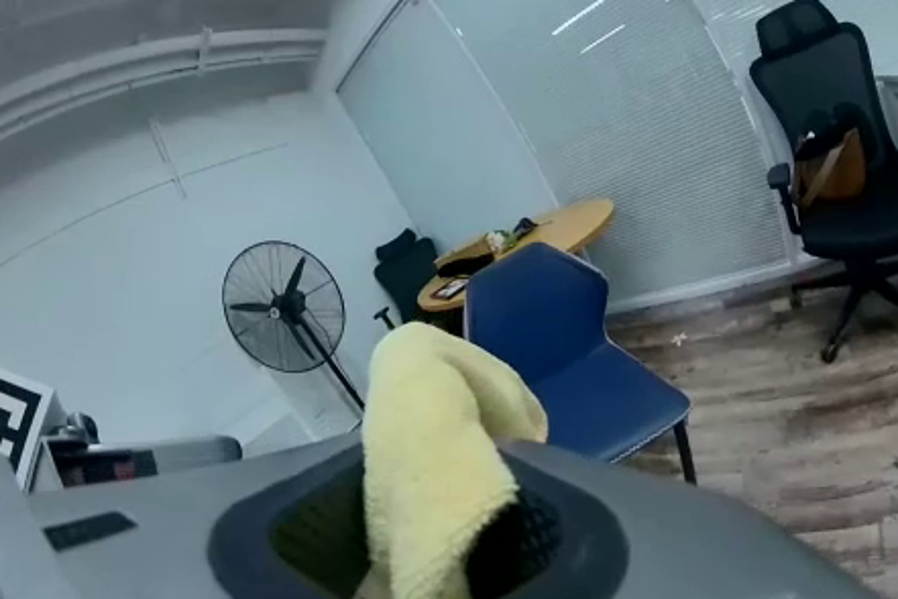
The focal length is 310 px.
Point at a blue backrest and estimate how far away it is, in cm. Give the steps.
Position in the image: (534, 308)
Edge pixels: (507, 257), (568, 363)
Size in the image = sqrt((568 - 507)^2 + (363 - 257)^2) = 122 px
Physical size: about 37.2 cm
Depth = focal length * physical size / size in the image = 310 * 37.2 / 122 = 94.5 cm
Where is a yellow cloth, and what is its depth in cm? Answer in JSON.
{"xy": [442, 398], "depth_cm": 9.2}
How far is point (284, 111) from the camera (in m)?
2.06
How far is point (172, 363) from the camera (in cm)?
137.5
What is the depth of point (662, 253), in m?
1.36
